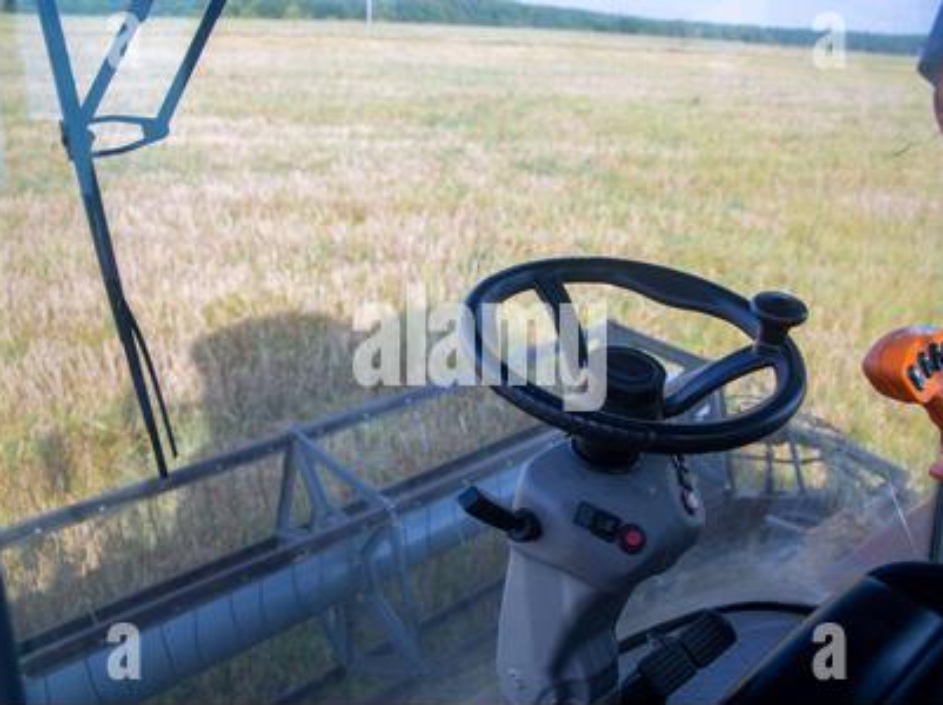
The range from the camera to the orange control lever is 1.83 m.
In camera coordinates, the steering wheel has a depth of 1.80 m.
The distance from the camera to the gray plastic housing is 1.88 m.
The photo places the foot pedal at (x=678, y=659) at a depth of 2.03 m.
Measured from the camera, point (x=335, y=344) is 2.19 m away.
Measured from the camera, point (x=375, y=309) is 2.17 m away.
